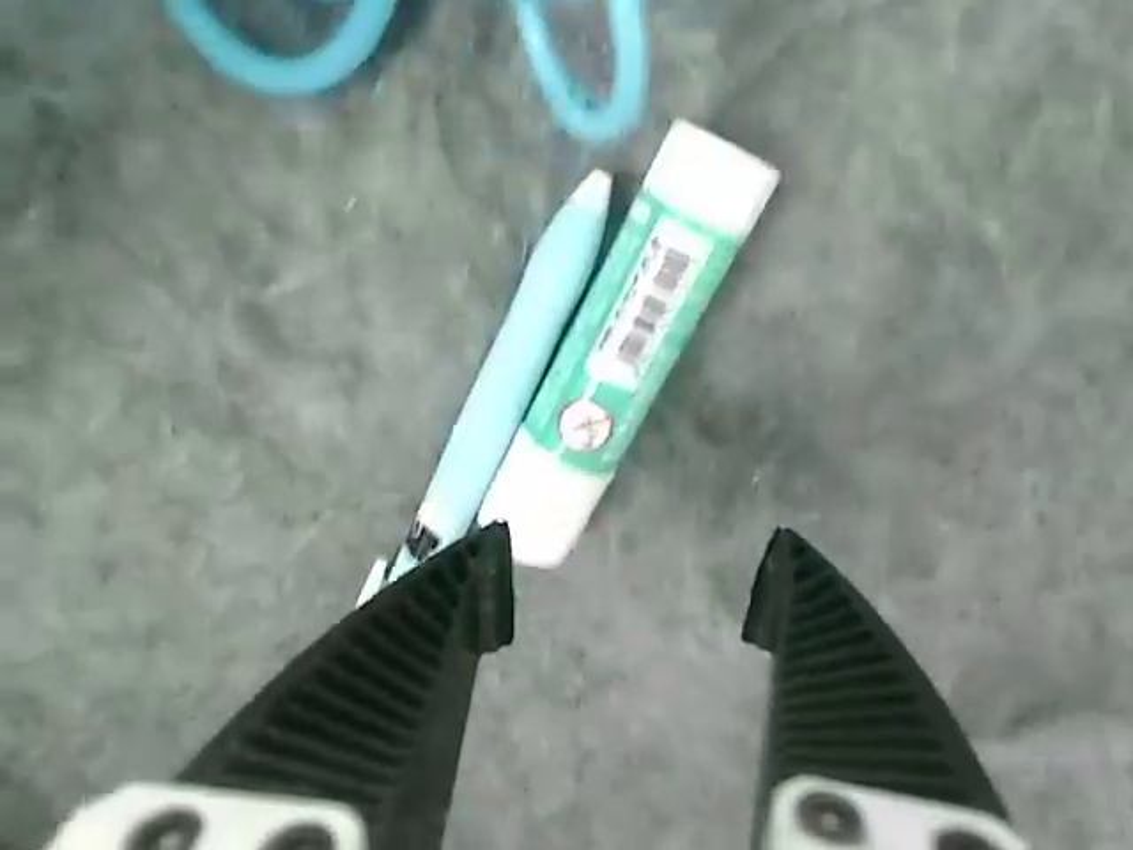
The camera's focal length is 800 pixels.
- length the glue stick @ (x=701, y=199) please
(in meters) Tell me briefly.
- The physical length of the glue stick @ (x=701, y=199) comes to roughly 0.083 metres.
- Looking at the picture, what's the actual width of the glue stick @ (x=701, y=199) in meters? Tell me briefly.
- To grasp the glue stick @ (x=701, y=199), the gripper must open about 0.019 metres.
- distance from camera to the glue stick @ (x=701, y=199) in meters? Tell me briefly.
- Seen from the camera, the glue stick @ (x=701, y=199) lies at a depth of 0.130 metres.
